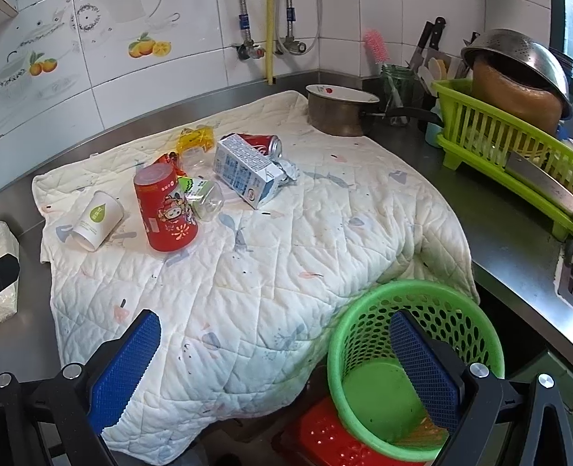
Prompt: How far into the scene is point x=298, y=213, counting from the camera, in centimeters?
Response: Roughly 42.9cm

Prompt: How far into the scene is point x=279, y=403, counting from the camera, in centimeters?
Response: Roughly 38.9cm

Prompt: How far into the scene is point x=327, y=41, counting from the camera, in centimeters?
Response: Roughly 69.5cm

